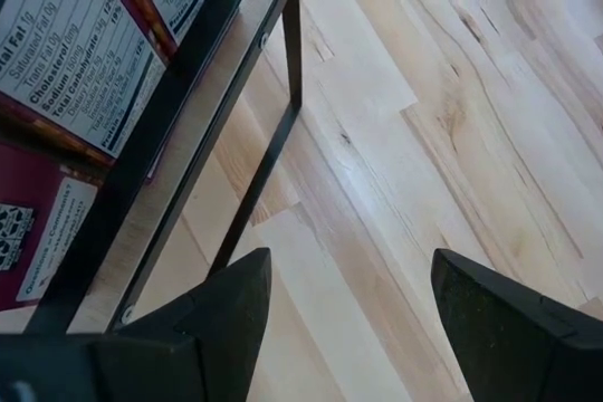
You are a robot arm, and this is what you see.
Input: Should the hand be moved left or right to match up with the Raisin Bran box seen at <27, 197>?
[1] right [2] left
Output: 2
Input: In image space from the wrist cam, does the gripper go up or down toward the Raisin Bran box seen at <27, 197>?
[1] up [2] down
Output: 1
